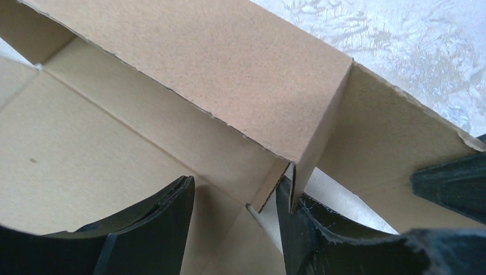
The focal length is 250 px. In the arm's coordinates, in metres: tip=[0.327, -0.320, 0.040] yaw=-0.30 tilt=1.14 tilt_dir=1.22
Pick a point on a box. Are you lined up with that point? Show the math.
Box: at (188, 87)
Spot straight below the gripper: (233, 181)
Error right in the picture: about -0.021 m
Error up in the picture: about 0.020 m
Picture right, in the arm's axes = (cos(yaw), sin(yaw)) = (cos(-0.30), sin(-0.30)) = (0.955, -0.296)
Picture up, in the arm's axes = (-sin(yaw), cos(yaw)) = (0.296, 0.955)
Move = error right * picture right + error up * picture up = -0.021 * (0.955, -0.296) + 0.020 * (0.296, 0.955) = (-0.014, 0.025) m
Target = tip + move = (0.327, -0.320) + (-0.014, 0.025) = (0.313, -0.295) m
Distance to move = sqrt((-0.014)^2 + 0.025^2) = 0.029 m
Lined up (within 0.02 m)? 0.029 >= 0.02, so no
